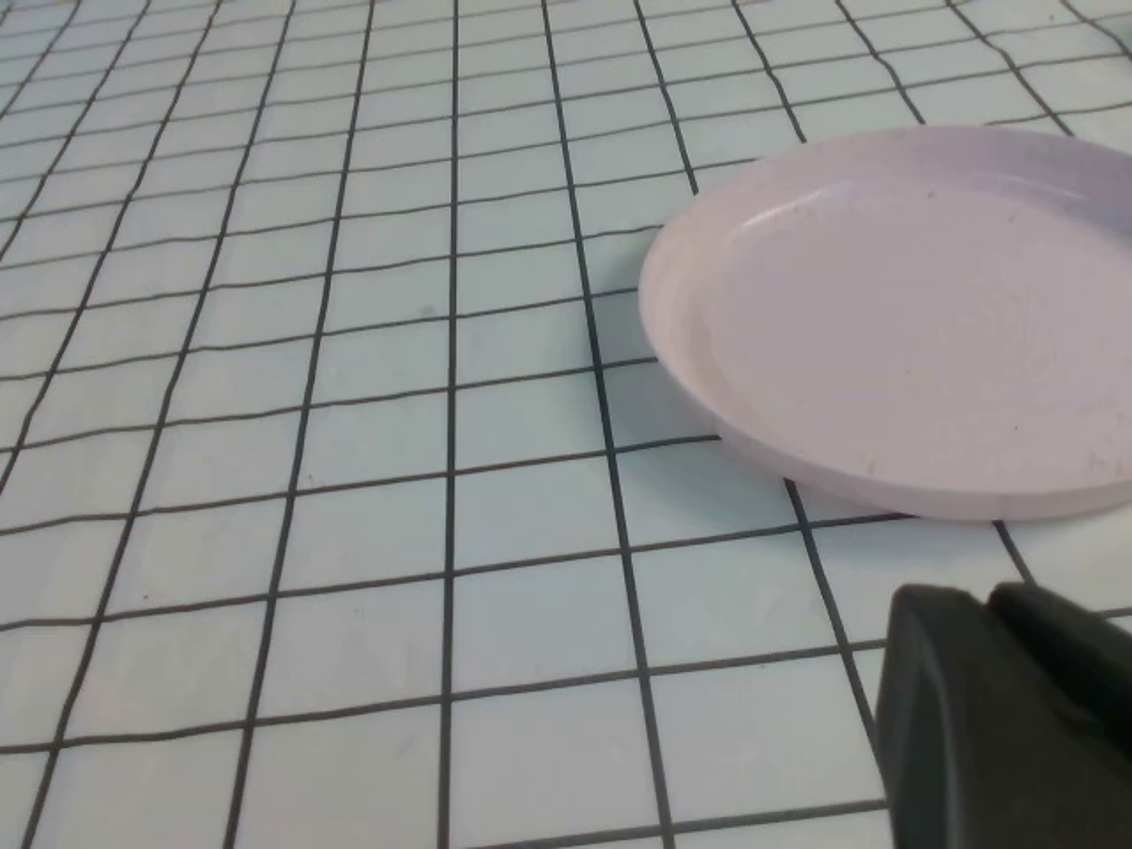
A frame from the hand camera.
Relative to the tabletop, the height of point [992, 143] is 2 centimeters.
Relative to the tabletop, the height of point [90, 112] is 0 centimeters.
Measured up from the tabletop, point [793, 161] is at 2 centimeters.
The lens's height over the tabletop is 22 centimeters.
